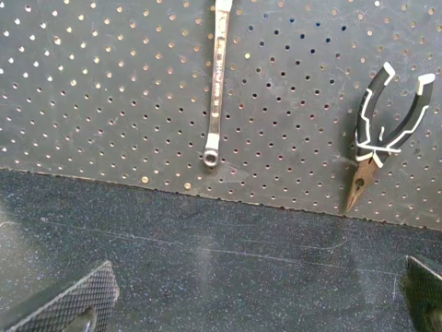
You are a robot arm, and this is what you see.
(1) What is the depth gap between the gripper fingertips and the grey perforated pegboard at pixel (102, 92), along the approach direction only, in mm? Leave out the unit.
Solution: 246
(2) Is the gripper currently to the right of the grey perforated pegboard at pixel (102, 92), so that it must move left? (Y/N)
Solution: Y
